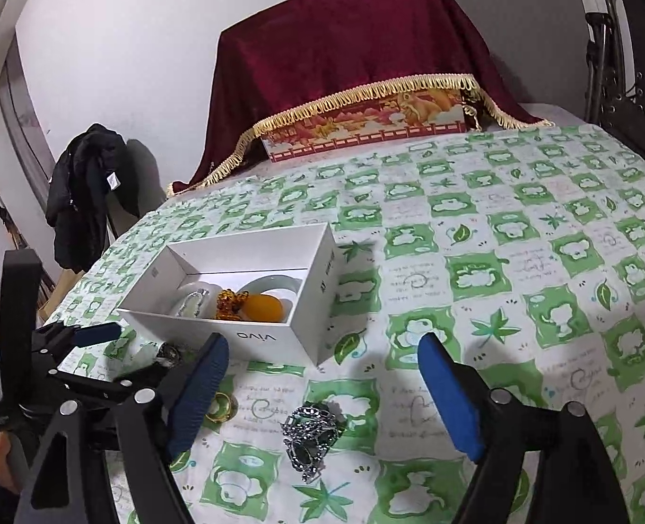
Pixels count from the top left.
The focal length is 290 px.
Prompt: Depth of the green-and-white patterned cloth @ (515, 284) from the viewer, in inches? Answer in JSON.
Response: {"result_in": 6.5}

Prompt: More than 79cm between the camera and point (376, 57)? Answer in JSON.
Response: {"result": false}

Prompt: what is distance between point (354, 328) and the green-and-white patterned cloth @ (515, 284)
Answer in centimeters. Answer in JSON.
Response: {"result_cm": 11.6}

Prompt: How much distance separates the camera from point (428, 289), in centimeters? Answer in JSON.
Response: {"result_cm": 19.0}

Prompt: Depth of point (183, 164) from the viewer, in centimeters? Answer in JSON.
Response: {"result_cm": 93.7}

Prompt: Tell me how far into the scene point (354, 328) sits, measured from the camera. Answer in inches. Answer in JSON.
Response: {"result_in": 7.4}

